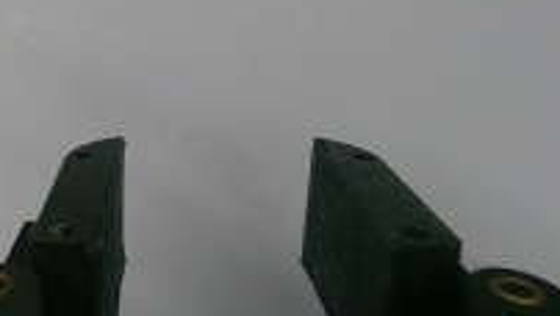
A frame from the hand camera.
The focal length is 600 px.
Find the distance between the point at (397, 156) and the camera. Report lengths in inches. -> 7.0
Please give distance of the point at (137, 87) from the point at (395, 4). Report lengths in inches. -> 3.4
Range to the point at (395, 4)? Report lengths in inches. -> 8.0
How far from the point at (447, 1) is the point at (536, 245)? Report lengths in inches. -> 3.2
